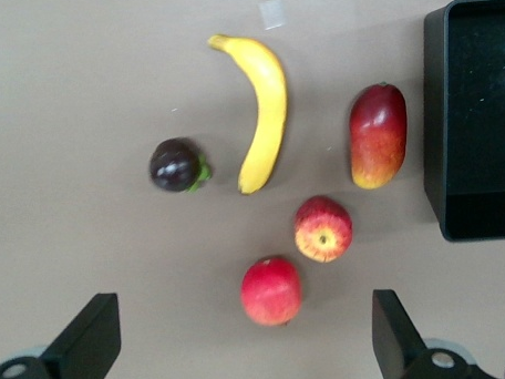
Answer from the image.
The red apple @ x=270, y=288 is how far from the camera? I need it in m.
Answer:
about 0.514 m
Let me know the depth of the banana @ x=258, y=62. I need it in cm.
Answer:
about 46.6 cm
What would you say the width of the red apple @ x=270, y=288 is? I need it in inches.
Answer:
about 2.9 in
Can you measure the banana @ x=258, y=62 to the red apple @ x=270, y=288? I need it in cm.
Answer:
about 26.7 cm
